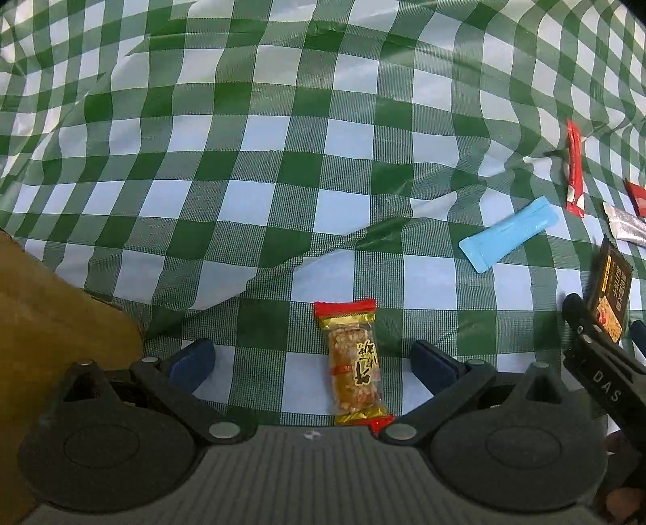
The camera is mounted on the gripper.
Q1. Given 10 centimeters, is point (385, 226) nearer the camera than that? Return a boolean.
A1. false

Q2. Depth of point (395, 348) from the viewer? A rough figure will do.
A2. I'd say 14 centimeters.

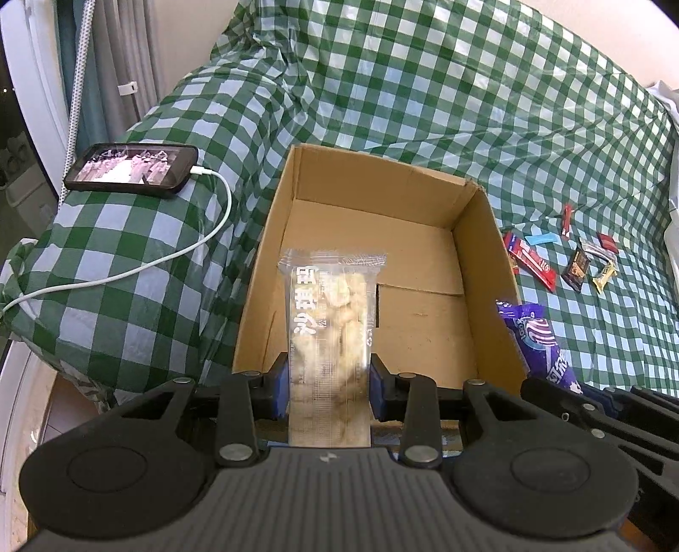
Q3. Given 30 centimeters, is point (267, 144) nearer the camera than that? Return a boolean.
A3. false

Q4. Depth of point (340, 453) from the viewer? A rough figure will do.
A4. I'd say 6 centimeters.

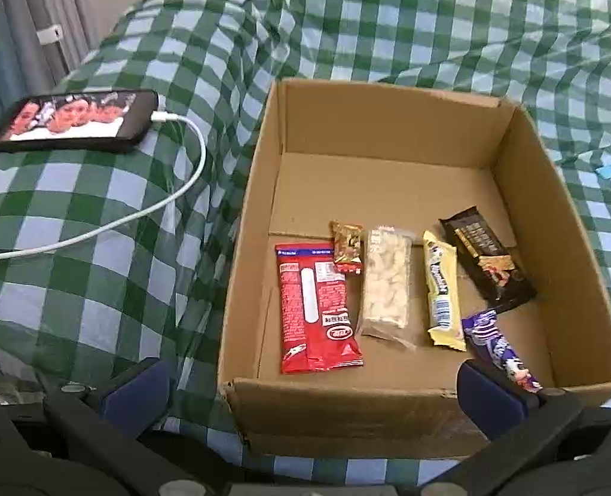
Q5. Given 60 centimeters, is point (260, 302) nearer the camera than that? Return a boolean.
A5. true

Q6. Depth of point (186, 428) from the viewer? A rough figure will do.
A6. I'd say 35 centimeters.

